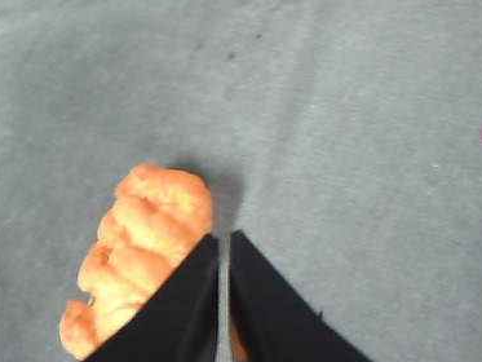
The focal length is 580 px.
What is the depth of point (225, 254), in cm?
32.4
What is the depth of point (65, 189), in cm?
36.1
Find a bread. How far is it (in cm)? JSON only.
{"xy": [136, 256], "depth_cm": 29.6}
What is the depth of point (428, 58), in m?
0.340
